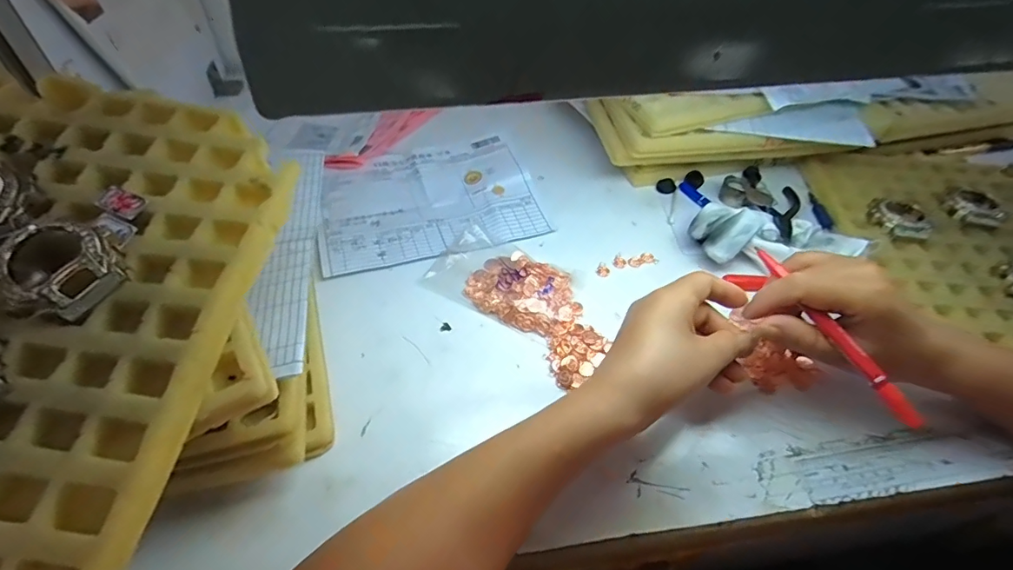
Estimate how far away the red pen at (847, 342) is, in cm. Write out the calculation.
Edge pixels: (761, 249), (919, 428)
Physical size across the line of sight ≈ 14.9 cm
Size in pixels = √((919 − 761)² + (428 − 249)²) = 239 px
Focal length ≈ 480 px
Distance = focal length × physical size / size in pixels = 480 × 14.9 / 239 = 29.9 cm
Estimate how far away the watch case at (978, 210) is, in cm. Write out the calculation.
Edge pixels: (941, 201), (1007, 214)
Physical size across the line of sight ≈ 6.4 cm
Size in pixels = √((1007 − 941)² + (214 − 201)²) = 67 px
Distance = focal length × physical size / size in pixels = 480 × 6.4 / 67 = 45.9 cm
